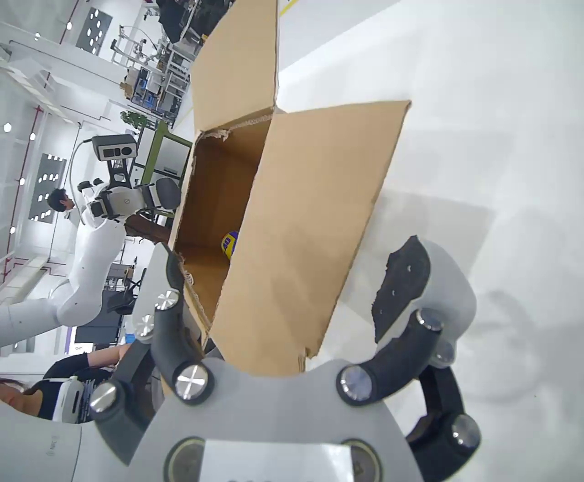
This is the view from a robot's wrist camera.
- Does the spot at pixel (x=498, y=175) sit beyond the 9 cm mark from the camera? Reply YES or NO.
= YES
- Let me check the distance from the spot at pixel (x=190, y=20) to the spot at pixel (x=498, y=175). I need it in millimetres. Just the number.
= 5101
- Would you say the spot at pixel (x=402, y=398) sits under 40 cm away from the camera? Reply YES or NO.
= YES
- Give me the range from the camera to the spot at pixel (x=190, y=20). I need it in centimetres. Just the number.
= 341.8
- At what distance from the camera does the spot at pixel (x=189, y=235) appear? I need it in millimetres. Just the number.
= 479
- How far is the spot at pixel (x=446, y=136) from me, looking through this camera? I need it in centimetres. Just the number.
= 22.1
